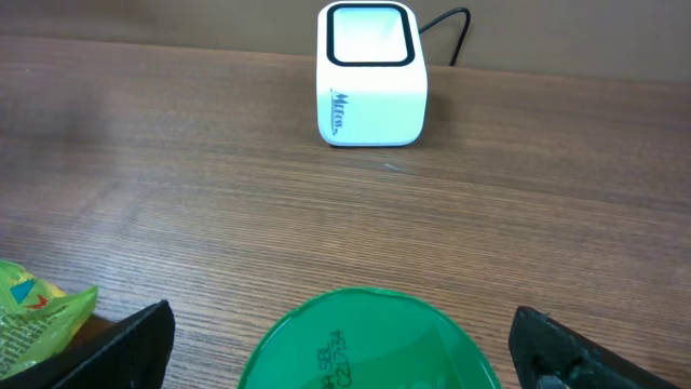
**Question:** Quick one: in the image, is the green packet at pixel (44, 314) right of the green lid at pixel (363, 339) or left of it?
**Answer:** Left

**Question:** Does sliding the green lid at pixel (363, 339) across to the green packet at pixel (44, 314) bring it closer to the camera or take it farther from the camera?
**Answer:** Farther

